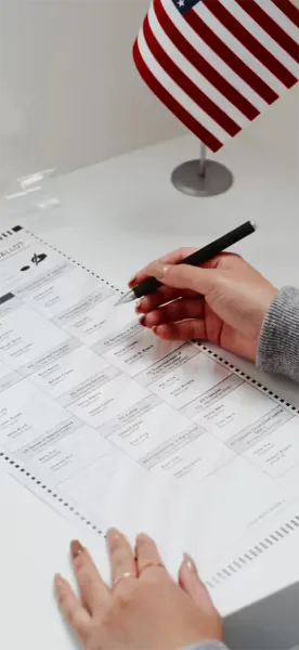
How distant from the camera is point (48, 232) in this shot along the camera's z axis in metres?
1.19

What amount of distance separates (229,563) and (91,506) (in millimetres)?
137

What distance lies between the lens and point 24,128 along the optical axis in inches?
48.3

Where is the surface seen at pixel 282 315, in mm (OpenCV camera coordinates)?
(138, -10, 986)

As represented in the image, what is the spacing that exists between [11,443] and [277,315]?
11.9 inches

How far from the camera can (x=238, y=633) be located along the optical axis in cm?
84

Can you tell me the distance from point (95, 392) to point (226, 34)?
1.55ft

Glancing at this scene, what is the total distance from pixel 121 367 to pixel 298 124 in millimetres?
570

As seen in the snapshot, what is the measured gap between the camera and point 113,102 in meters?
1.29

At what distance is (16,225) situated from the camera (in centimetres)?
120

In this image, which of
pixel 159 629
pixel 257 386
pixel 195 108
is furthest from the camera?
pixel 195 108

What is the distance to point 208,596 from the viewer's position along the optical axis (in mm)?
804

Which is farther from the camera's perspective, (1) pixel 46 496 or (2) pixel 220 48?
(2) pixel 220 48

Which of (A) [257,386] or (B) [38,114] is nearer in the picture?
(A) [257,386]

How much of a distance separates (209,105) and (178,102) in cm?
4

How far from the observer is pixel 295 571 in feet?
2.73

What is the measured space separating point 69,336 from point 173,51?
0.38 metres

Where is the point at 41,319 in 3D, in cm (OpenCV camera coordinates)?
(-12, -1, 107)

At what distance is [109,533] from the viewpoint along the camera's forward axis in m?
0.85

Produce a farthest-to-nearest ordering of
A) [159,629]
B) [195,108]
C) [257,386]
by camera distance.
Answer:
[195,108], [257,386], [159,629]

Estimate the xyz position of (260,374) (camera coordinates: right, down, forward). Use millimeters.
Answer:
(118, 52, 1009)

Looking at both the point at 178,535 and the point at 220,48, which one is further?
the point at 220,48

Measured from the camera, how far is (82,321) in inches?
42.0
